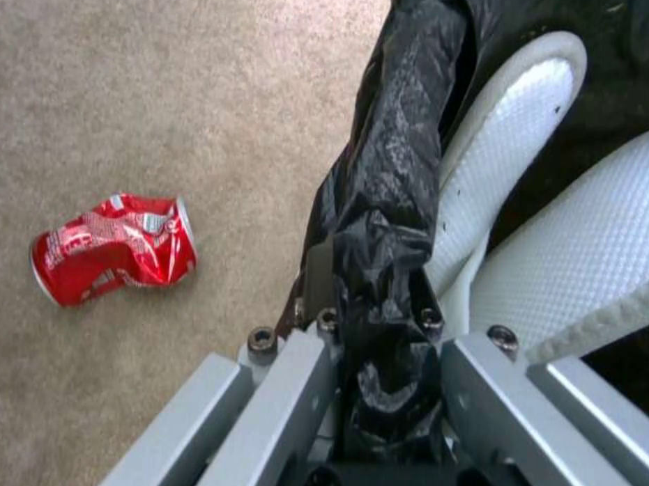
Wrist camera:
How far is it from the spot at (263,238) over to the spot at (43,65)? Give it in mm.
300 millimeters

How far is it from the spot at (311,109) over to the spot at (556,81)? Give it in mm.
324 millimeters

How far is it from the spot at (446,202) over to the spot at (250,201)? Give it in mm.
267 millimeters

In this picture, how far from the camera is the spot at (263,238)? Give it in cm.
38.3 centimeters

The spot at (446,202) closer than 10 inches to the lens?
yes

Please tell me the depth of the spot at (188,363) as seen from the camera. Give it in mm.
334 millimeters

